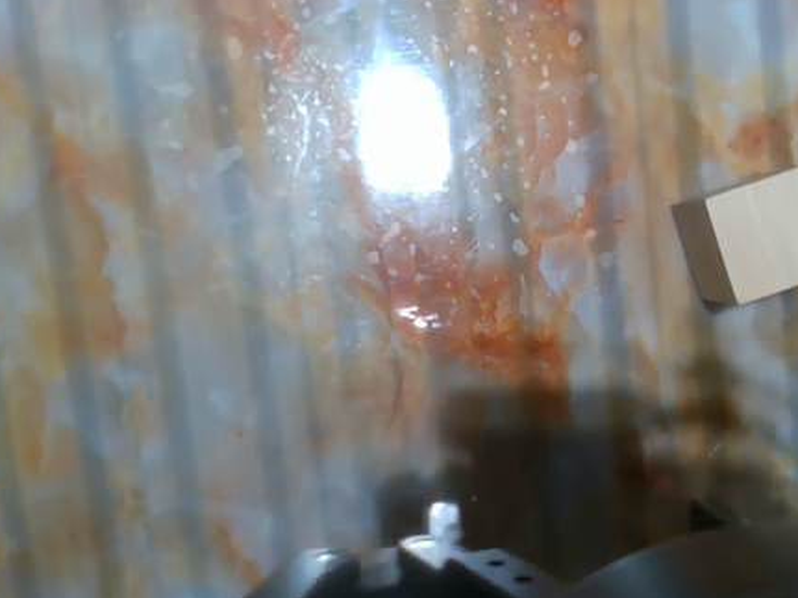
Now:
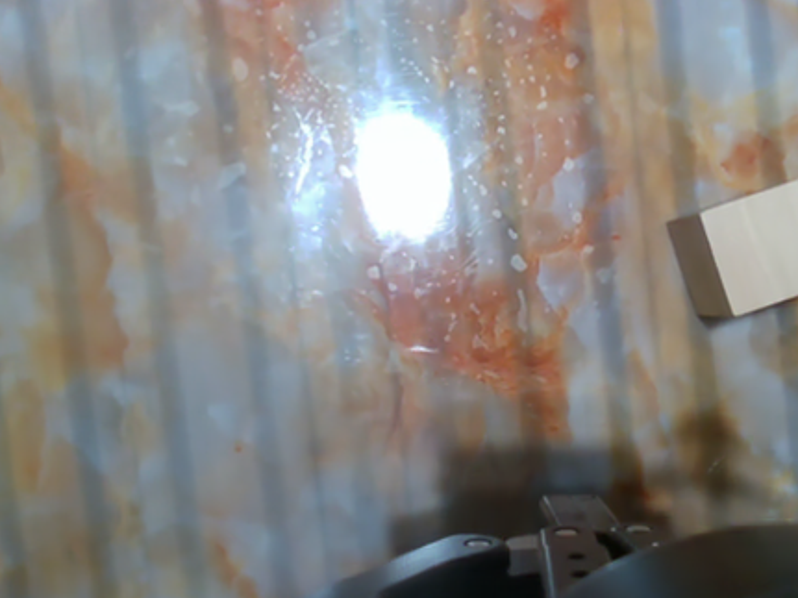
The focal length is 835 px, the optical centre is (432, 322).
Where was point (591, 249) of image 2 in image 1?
[594, 233]
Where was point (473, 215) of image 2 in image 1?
[473, 199]
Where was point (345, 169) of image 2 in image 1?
[343, 152]
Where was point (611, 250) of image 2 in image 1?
[614, 234]
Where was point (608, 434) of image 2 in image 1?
[609, 418]
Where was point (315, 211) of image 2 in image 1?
[314, 196]
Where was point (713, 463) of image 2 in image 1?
[714, 448]
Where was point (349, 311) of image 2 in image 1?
[348, 297]
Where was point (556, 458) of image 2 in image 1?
[558, 442]
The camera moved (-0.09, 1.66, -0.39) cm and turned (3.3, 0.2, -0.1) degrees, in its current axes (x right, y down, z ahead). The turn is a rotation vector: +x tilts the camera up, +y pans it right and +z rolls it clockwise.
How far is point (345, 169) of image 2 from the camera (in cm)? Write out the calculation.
In image 1: (343, 152)
Lens distortion: small
With the camera's turn undone = (343, 152) rotated by (-3.3, -0.2, 0.1) degrees = (341, 201)
Parallax in y = 201 - 169 = 32 px
Pixels from centre = 201 - 322 = -121 px
Depth = (focal length * move down - pixels from centre * move ahead) / parallax = (835 * 1.66 - (-121) * (-0.39)) / 32 = (1386.1 - 47.19) / 32 = 1338.91 / 32 = 41.8 cm
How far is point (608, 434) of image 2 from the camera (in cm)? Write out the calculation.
In image 1: (609, 418)
Lens distortion: small
With the camera's turn undone = (609, 418) rotated by (-3.3, -0.2, 0.1) degrees = (607, 467)
Parallax in y = 467 - 434 = 33 px
Pixels from centre = 467 - 322 = 145 px
Depth = (focal length * move down - pixels from centre * move ahead) / parallax = (835 * 1.66 - 145 * (-0.39)) / 33 = (1386.1 - (-56.55)) / 33 = 1442.65 / 33 = 43.7 cm
